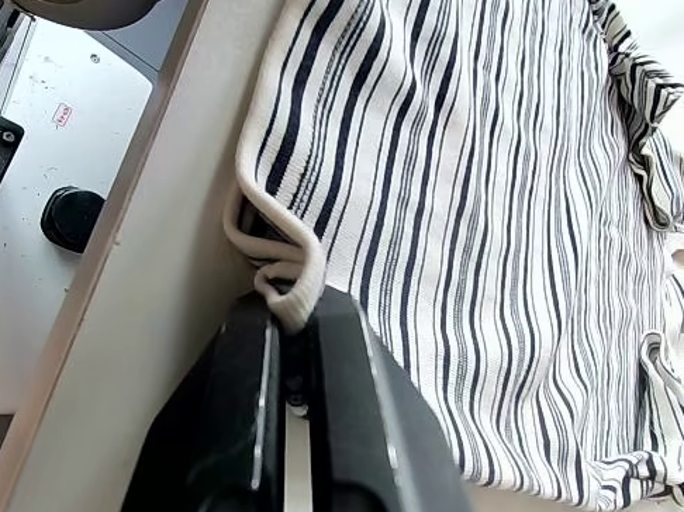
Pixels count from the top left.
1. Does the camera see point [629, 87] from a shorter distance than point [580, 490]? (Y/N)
N
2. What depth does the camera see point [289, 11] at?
0.099 meters
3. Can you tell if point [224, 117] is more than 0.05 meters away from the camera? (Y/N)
Y
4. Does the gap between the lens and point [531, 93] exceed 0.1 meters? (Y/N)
Y
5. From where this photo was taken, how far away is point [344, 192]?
0.109 meters
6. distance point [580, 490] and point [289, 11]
0.201 meters
